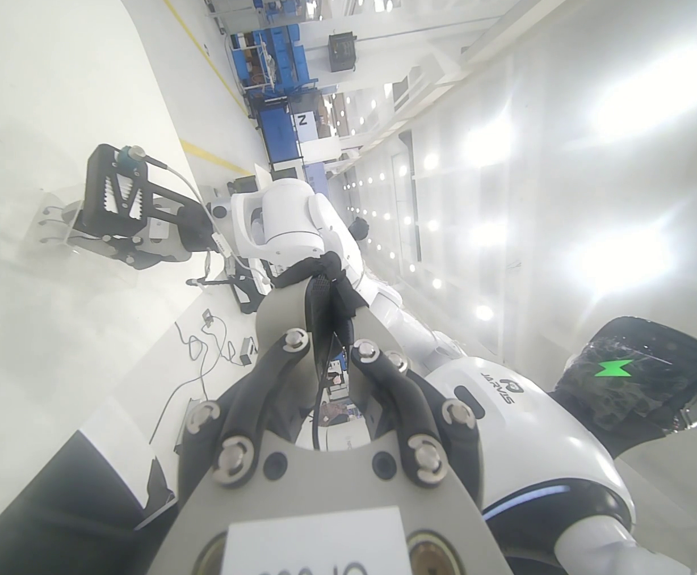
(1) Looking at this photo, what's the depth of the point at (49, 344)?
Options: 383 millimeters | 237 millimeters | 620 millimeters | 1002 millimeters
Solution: 237 millimeters
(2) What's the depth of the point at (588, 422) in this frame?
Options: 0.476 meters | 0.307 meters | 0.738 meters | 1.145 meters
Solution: 0.476 meters
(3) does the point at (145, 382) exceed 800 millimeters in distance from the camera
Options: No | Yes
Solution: Yes
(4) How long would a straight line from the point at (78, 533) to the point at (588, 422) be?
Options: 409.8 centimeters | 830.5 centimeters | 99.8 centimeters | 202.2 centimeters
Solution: 99.8 centimeters
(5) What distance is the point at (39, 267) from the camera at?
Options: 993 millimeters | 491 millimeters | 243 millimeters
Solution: 243 millimeters
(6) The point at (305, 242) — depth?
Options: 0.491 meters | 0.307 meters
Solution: 0.307 meters
